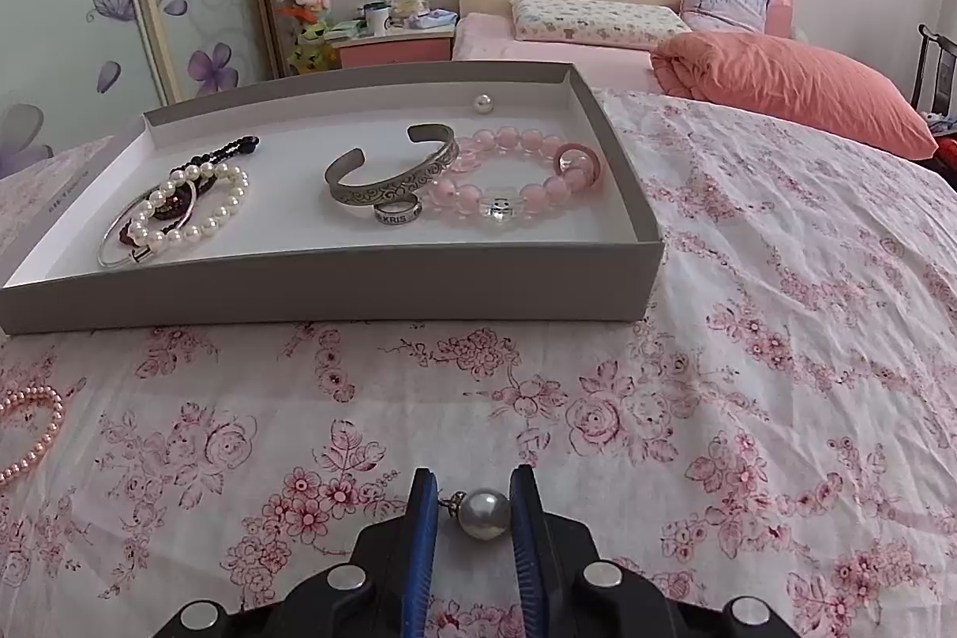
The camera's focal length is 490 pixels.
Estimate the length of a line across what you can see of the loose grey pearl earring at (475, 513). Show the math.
Actual size ≈ 1.3 cm
Opposite edges: (473, 491), (479, 540)
Size in pixels = √((479 − 473)² + (540 − 491)²) = 49 px
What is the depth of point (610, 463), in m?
0.133
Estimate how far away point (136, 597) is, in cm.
10.5
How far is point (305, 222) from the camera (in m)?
0.212
